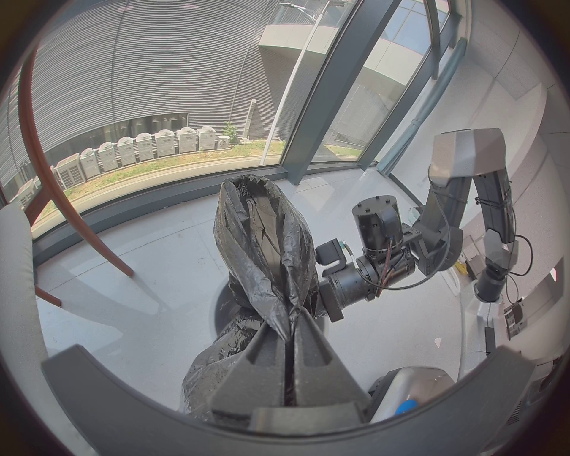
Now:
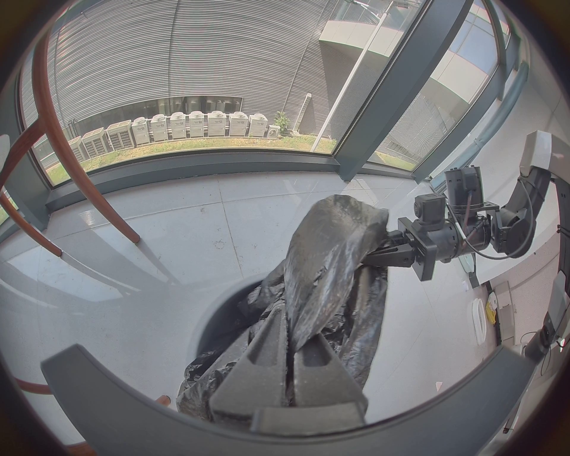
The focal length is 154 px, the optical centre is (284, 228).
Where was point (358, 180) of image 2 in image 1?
[306, 181]
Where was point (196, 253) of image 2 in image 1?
[185, 272]
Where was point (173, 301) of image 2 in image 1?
[176, 315]
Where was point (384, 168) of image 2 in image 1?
[328, 164]
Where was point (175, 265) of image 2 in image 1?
[170, 285]
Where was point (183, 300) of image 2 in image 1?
[184, 312]
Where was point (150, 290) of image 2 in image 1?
[154, 311]
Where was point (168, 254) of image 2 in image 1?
[161, 278]
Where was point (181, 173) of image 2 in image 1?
[153, 207]
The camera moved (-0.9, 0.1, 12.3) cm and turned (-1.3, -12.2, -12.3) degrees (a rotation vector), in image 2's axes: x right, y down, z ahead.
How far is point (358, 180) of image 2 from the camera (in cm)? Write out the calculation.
Match in image 1: (306, 181)
Lens distortion: small
Corrected for the turn = (306, 181) rotated by (1.3, 12.2, 12.3) degrees = (352, 184)
Disparity in x = 352 − 358 = -6 px, too small to triangulate
Depth ≈ 89.8 cm
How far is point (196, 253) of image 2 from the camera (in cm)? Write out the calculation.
Match in image 1: (185, 272)
Lens distortion: too large to triangulate
Depth ≈ 38.6 cm
